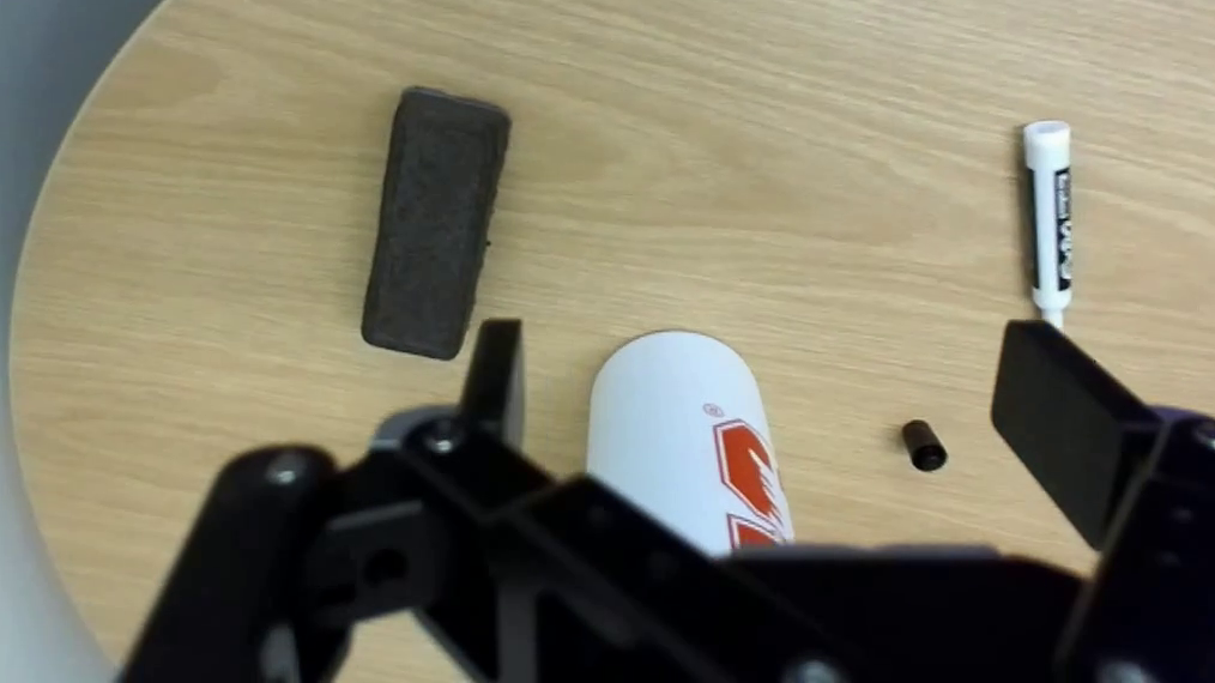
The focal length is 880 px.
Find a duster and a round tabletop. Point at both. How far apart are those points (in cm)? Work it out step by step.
Duster: pixel (435, 222), depth: about 40.5 cm
Round tabletop: pixel (753, 0), depth: about 38.7 cm
Offset in the image plane: about 17.3 cm
Depth offset = 40.5 - 38.7 = 1.8 cm
Distance = sqrt(offset in the image plane^2 + depth offset^2) = sqrt(17.3^2 + 1.8^2) = 17.4 cm
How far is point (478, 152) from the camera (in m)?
0.391
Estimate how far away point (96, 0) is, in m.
0.618
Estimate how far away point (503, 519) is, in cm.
9.2
